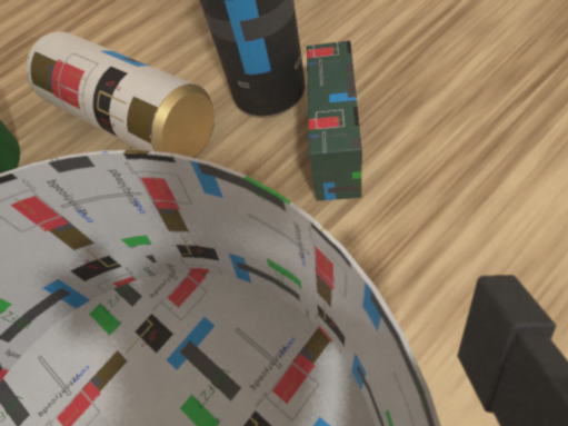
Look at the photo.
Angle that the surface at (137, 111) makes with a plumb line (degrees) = 53°
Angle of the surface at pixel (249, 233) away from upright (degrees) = 5°
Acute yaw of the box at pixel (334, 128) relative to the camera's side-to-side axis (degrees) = 89°
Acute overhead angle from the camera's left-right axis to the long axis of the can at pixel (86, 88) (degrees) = 34°
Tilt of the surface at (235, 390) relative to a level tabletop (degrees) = 0°
